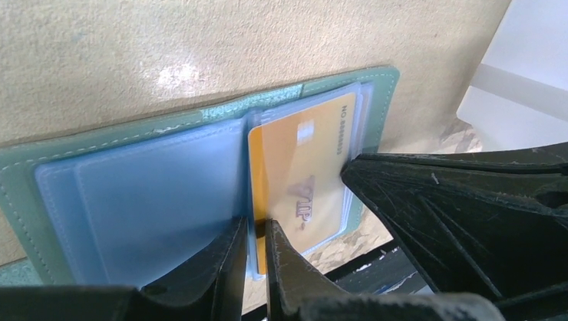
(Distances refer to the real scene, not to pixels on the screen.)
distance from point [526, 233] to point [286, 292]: 3.9 in
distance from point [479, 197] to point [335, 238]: 4.6 in
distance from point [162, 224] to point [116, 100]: 1.9 in
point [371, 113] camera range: 6.6 in
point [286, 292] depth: 2.7 in
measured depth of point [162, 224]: 4.7 in
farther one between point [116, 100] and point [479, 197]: point [479, 197]
